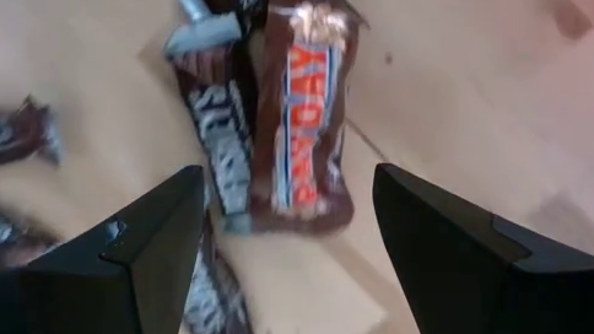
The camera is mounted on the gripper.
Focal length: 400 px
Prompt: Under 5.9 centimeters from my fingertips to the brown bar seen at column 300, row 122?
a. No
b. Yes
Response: b

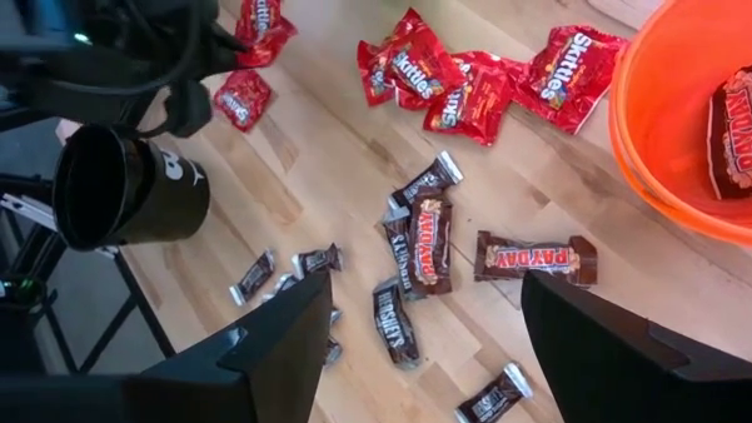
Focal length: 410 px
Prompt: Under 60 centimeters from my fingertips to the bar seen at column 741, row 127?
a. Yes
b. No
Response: a

